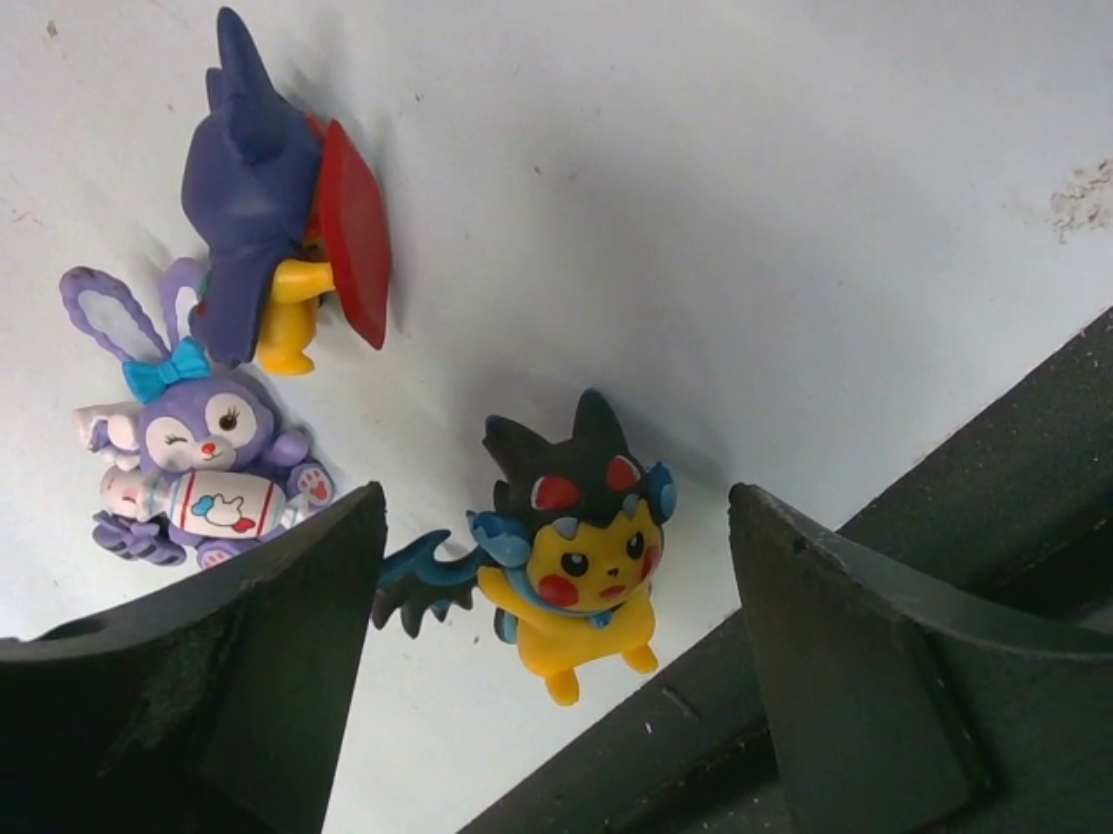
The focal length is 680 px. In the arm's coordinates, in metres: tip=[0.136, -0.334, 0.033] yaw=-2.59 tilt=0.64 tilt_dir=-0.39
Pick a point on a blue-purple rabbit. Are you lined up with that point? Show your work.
Blue-purple rabbit: pixel (199, 417)
Spot straight below the gripper: (553, 503)
Error right in the picture ≈ -0.110 m
Error up in the picture ≈ 0.004 m
Picture right, in the arm's axes = (cos(yaw), sin(yaw)) = (cos(-2.59), sin(-2.59)) = (-0.852, -0.524)
Picture up, in the arm's axes = (-sin(yaw), cos(yaw)) = (0.524, -0.852)
Move = error right * picture right + error up * picture up = -0.110 * (-0.852, -0.524) + 0.004 * (0.524, -0.852) = (0.096, 0.054) m
Goal = tip + move = (0.136, -0.334) + (0.096, 0.054) = (0.232, -0.280) m
Distance to move = sqrt(0.096^2 + 0.054^2) = 0.110 m
Lined up (within 0.02 m)? 0.110 >= 0.02, so no
